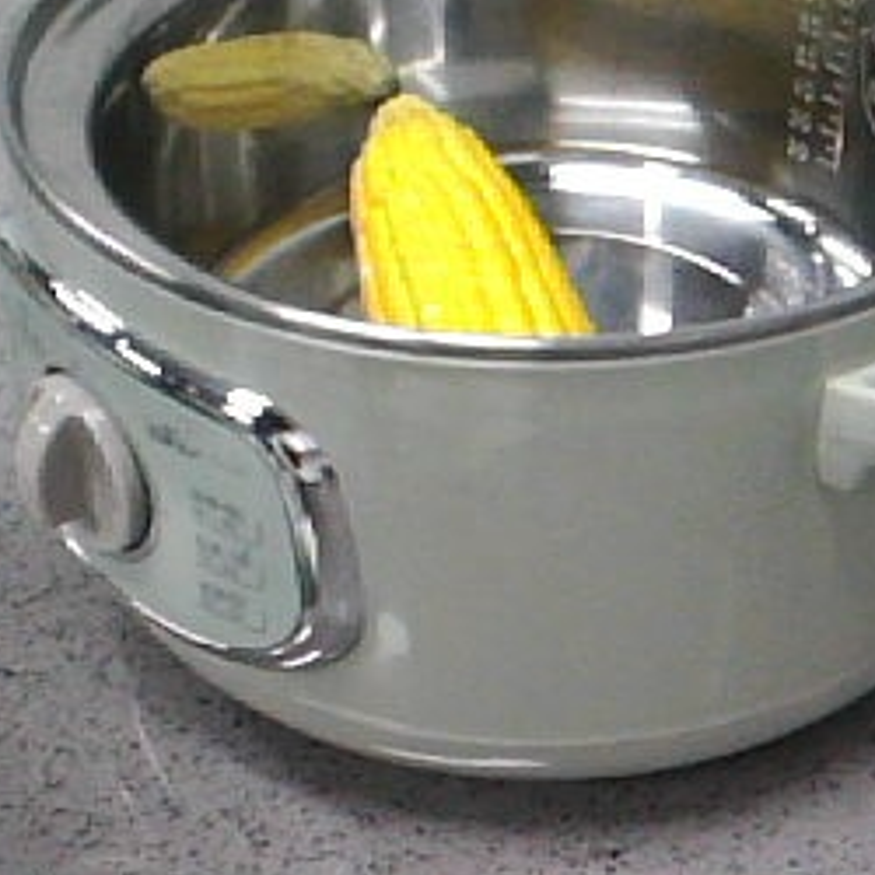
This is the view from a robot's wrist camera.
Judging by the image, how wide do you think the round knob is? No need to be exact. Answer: about 3 cm
